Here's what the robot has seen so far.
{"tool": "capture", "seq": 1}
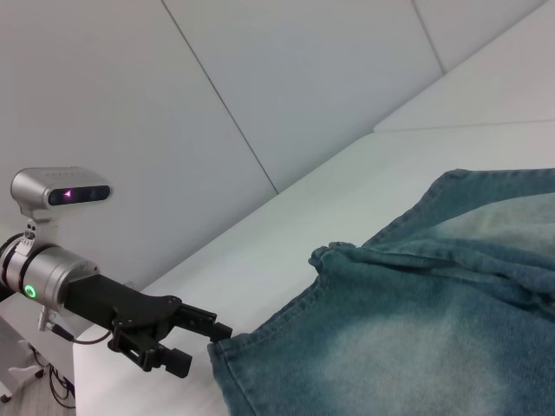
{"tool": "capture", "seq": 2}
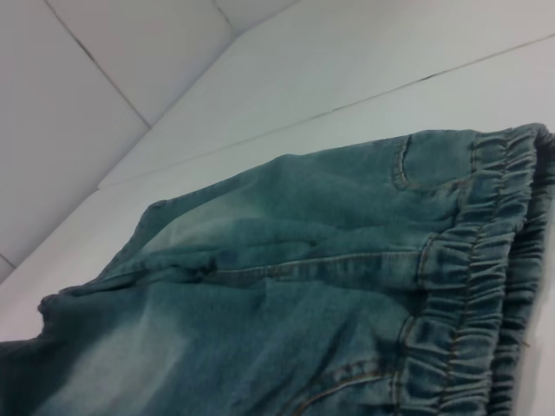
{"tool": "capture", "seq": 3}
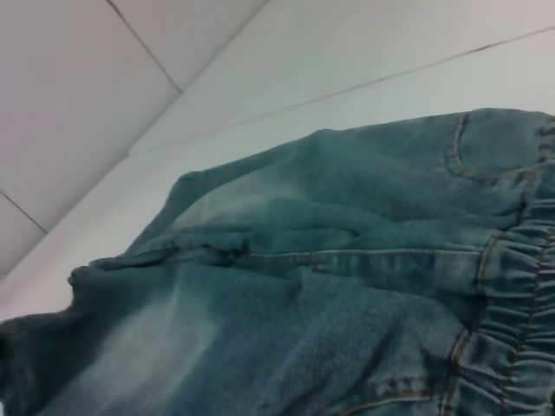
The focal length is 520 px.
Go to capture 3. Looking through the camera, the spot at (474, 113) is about 366 mm away.
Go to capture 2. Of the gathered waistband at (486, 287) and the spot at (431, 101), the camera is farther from the spot at (431, 101).
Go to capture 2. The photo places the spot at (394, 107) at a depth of 527 mm.
